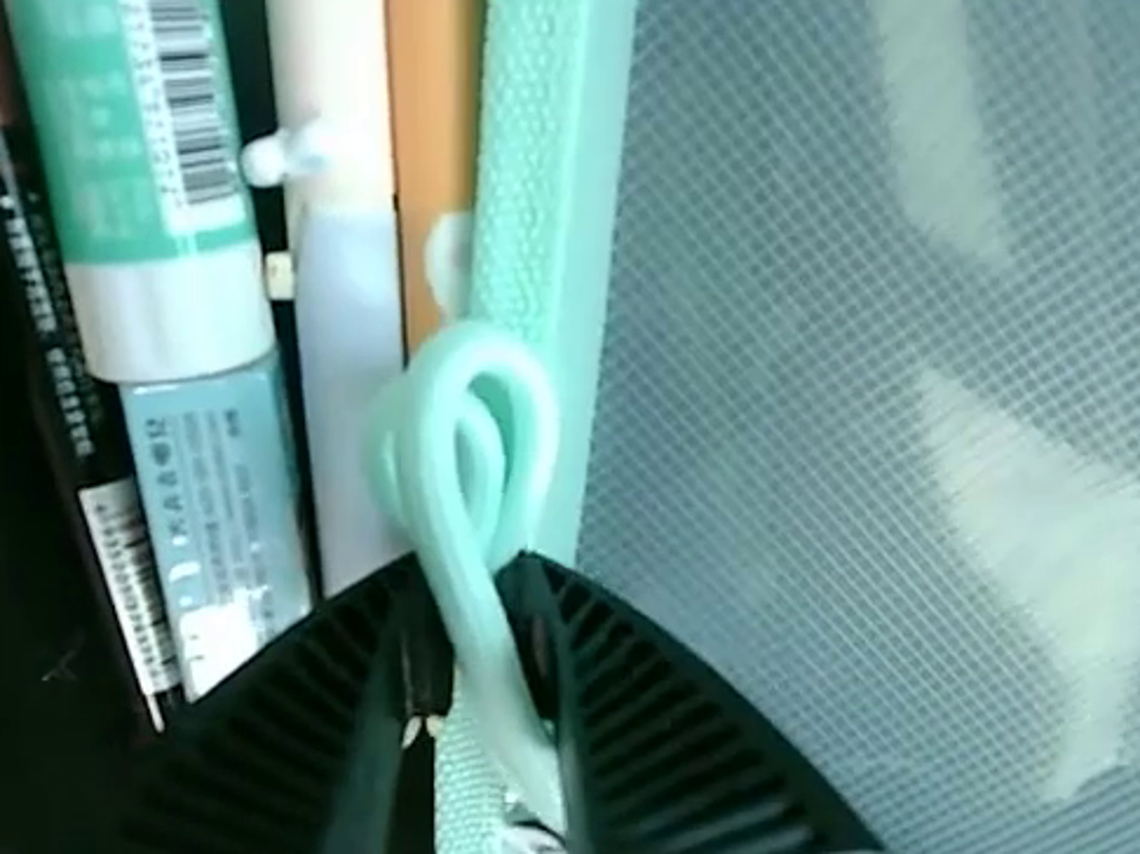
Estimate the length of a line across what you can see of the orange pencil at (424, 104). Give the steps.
True size ≈ 1.1 cm
Endpoints: (390, 104), (477, 104)
Size in the image = 477 - 390 = 87 px
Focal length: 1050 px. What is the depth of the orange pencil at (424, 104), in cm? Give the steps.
Distance = focal length · true size / size in the image = 1050 · 1.1 / 87 = 13.3 cm
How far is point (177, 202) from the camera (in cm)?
12.6
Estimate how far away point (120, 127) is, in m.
0.121
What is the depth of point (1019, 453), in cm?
16.2
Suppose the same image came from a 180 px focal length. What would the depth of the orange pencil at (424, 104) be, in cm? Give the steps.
Distance = focal length · true size / size in the image = 180 · 1.1 / 87 = 2.3 cm
